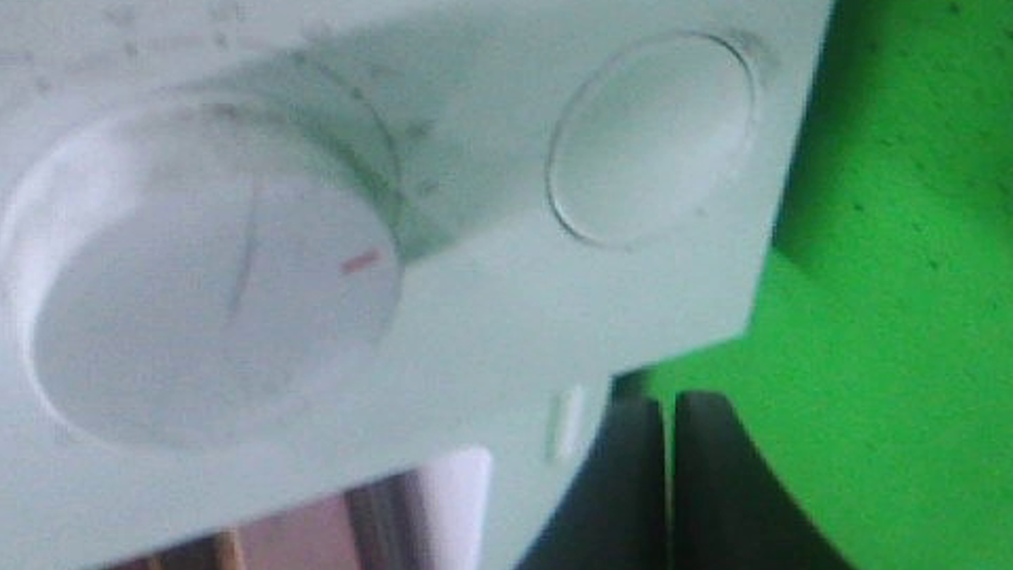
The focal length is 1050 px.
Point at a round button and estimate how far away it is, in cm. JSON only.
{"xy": [199, 258], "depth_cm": 10.2}
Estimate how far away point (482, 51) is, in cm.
12.1
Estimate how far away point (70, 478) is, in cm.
13.0
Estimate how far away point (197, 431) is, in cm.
11.5
